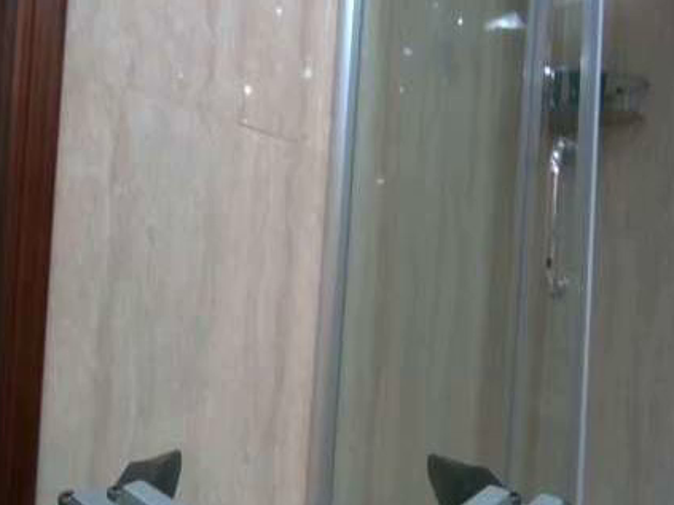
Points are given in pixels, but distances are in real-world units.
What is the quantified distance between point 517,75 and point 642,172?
2.816ft

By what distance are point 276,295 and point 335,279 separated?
12.4 centimetres

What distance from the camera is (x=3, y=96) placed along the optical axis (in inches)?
27.05

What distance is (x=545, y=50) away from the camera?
0.779 meters

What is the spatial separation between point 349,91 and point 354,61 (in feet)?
0.152

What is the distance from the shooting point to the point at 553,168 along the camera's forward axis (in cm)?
73.9

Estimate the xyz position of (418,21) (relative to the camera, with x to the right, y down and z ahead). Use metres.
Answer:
(0.141, -0.310, 0.970)

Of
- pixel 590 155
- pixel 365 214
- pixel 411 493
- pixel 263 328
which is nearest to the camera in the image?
pixel 590 155

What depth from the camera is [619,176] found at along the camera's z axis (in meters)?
1.510

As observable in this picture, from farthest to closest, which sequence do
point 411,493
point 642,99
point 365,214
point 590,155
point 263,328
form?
1. point 642,99
2. point 365,214
3. point 263,328
4. point 411,493
5. point 590,155

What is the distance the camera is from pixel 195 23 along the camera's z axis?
0.861m

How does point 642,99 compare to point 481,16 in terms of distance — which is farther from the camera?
point 642,99

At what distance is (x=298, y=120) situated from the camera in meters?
0.998

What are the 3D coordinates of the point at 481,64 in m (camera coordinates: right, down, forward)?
(0.221, -0.219, 0.850)

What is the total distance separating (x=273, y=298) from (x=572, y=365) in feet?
1.614

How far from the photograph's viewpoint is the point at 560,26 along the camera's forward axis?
0.777 metres

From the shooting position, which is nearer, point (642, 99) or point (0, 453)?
point (0, 453)

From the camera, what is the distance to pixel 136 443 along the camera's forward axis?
30.66 inches

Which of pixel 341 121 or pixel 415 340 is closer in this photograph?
pixel 415 340

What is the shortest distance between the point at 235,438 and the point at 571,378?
1.760 ft

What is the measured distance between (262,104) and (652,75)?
110.7 cm

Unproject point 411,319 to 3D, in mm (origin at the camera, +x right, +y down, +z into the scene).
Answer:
(123, 86, 896)

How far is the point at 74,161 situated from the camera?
0.729 m
